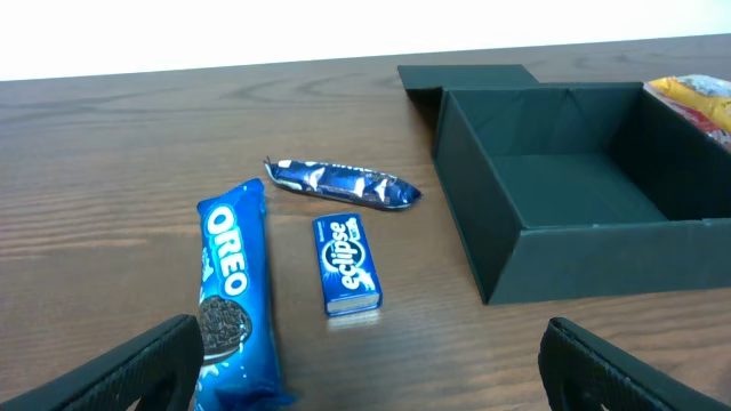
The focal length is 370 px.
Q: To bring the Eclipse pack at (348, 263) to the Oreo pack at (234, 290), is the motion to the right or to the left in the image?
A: left
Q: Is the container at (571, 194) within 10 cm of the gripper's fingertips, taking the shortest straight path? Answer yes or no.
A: no
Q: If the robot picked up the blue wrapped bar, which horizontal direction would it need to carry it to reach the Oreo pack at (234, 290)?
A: left
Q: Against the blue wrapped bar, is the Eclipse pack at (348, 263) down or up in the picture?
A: down
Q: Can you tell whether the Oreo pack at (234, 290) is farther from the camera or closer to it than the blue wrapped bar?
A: closer
